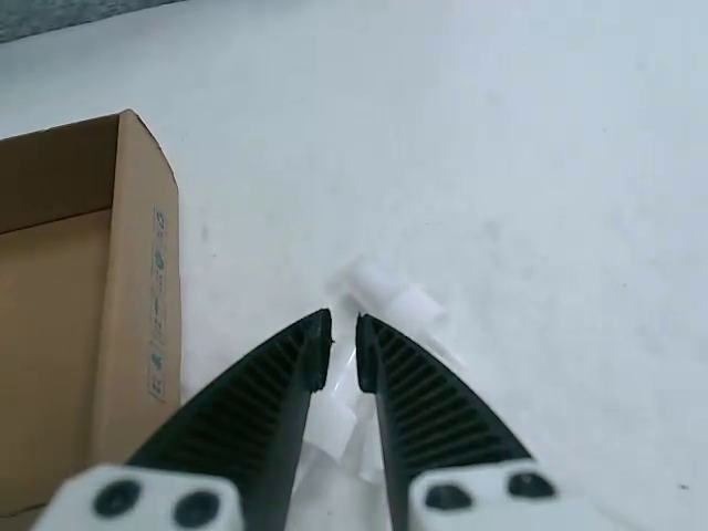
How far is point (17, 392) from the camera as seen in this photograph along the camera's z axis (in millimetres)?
201

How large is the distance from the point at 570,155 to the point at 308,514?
0.203m

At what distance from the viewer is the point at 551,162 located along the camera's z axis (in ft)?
0.820

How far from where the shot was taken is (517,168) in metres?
0.249

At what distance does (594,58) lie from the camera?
0.295 metres

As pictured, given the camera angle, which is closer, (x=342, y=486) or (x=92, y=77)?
(x=342, y=486)

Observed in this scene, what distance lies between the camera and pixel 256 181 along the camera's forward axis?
0.259m

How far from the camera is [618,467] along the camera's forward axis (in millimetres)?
169

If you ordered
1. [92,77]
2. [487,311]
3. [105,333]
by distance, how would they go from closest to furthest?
[105,333], [487,311], [92,77]

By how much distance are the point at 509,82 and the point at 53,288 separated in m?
0.260

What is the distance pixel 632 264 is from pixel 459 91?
0.138 metres

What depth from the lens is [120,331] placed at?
6.16 inches

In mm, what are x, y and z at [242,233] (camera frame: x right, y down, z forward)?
(-58, -15, 240)

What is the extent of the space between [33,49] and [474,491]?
16.47 inches

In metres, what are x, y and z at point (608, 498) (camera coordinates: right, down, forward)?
(0.081, 0.076, 0.164)

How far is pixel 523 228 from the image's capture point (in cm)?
22.8

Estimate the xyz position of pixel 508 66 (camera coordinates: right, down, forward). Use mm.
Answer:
(86, -118, 297)

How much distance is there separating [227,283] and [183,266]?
0.025 meters

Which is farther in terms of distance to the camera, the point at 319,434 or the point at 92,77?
the point at 92,77

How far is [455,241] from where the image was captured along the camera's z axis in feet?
0.744

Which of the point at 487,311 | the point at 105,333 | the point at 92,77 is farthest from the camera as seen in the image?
the point at 92,77

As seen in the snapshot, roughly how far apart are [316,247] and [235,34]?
197mm

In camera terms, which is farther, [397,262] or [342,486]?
[397,262]
